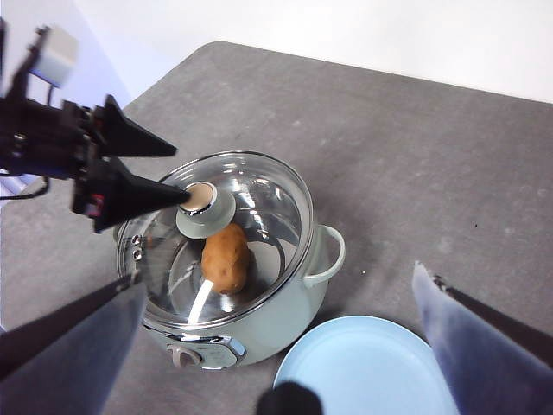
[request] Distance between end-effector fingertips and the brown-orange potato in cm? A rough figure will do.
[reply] approximately 35 cm
